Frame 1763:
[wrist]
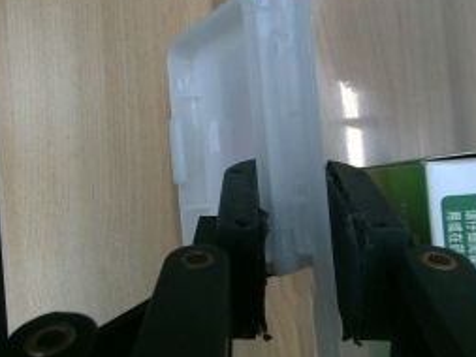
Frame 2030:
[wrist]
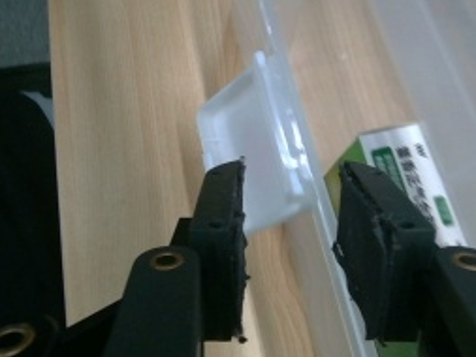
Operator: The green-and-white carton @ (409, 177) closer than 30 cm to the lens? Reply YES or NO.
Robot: YES
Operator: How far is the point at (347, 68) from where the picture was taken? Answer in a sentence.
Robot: It's 27.9 cm away.
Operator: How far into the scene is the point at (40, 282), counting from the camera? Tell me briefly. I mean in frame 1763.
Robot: Looks like 18.2 cm.
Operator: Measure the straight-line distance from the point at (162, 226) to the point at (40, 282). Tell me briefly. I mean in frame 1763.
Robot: Straight line: 5.9 cm.
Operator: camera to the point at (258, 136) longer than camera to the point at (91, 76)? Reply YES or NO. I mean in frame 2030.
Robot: NO
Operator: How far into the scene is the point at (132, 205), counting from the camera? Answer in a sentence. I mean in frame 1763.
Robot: I'd say 18.0 cm.
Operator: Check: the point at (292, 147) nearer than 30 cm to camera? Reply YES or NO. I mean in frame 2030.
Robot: YES
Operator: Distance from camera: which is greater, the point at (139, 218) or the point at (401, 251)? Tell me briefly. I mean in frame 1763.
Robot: Probably the point at (139, 218).
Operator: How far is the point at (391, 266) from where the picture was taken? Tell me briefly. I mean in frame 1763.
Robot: About 7.0 cm.
